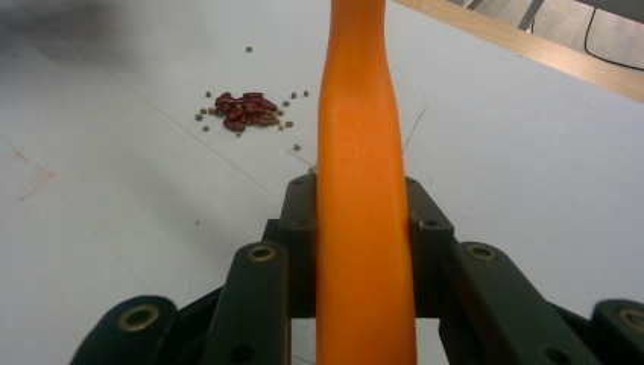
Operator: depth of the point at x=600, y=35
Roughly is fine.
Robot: 165 cm.
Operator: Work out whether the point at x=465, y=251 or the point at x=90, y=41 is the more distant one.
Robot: The point at x=90, y=41.
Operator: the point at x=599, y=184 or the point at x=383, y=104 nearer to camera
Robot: The point at x=383, y=104.
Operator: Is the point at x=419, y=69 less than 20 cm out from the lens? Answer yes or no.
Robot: No.
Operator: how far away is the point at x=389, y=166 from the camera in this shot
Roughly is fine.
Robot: 9 cm.
